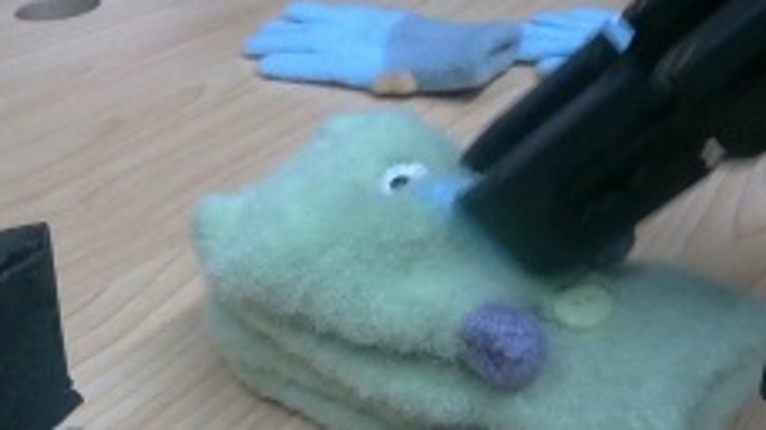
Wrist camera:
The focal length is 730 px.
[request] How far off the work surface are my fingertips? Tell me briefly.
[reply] I'd estimate 0.060 metres.
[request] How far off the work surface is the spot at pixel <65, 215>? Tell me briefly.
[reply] Its height is 0.000 metres.
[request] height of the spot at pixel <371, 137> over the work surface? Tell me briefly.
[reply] It's 0.054 metres up.
